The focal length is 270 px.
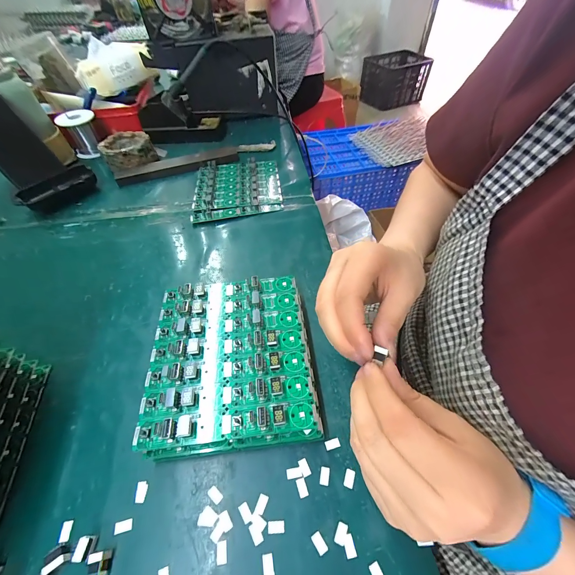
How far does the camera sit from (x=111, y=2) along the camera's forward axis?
1.309 m

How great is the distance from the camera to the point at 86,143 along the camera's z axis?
50.5cm

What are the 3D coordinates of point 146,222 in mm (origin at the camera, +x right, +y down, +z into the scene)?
(-208, -96, 407)

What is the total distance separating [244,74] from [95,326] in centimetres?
55.4

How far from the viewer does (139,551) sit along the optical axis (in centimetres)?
18.9

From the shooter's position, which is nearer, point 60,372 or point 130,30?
point 60,372

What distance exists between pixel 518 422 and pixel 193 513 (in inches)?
8.67

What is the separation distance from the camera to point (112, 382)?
0.859 feet

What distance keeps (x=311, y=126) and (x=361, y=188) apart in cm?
60.7

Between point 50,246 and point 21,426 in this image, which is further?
point 50,246

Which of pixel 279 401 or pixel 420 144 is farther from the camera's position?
pixel 420 144

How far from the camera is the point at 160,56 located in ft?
1.659

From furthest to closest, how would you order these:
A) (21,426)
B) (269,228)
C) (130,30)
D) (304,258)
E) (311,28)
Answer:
(311,28)
(130,30)
(269,228)
(304,258)
(21,426)

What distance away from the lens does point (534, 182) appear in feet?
0.558

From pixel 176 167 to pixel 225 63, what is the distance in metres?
0.236

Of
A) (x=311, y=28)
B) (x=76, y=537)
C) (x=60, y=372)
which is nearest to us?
(x=76, y=537)

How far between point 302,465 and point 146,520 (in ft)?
0.389

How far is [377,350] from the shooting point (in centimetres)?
17.3

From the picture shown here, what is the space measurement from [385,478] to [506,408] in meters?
0.077

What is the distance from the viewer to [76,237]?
1.274 feet

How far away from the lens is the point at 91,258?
1.209ft

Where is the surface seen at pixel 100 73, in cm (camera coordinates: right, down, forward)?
(-35.2, -40.1, 51.7)

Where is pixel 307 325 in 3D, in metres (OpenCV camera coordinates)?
(0.021, 0.040, 0.291)
